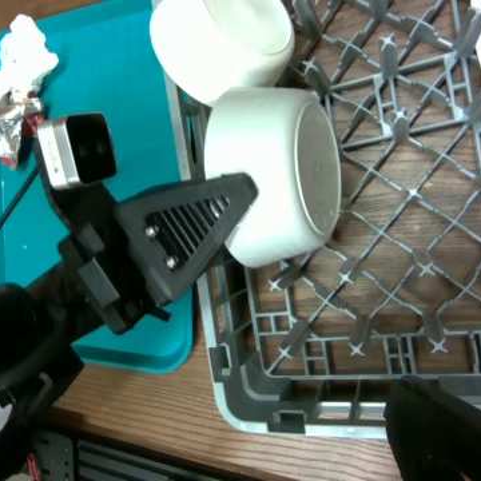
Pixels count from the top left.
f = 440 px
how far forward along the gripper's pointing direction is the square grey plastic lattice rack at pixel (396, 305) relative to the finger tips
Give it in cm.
24.4
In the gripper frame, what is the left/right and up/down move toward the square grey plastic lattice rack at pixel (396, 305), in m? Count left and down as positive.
(-0.182, 0.136)
